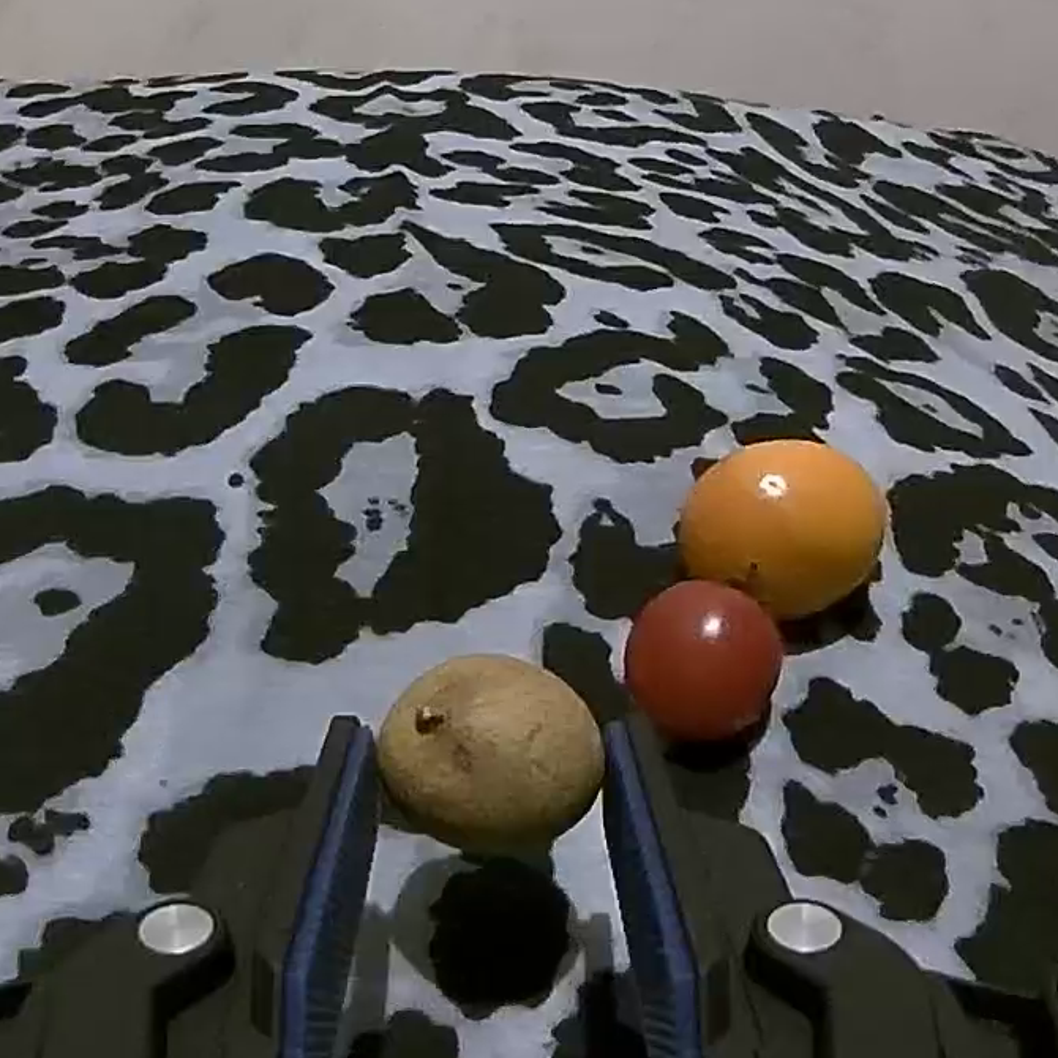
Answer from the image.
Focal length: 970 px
After turning the image a quarter turn clockwise, would the larger orange at (780, 525) sit above or below the brown round fruit at (493, 754)? below
If the camera's view of one object were obstructed by the other after lining them up, which would be doing the obstructing, the larger orange at (780, 525) or the brown round fruit at (493, 754)? the brown round fruit
If the two objects were slid sideways until they lined up along the camera's line of sight, which would be blocked from view, the brown round fruit at (493, 754) or the red fruit at (701, 659)? the red fruit
Is this statement false or true: the brown round fruit at (493, 754) is not to the left of the red fruit at (701, 659)? false
Which side of the larger orange at (780, 525) do I nudge, right or left, so it ends up farther from the middle of the image? left
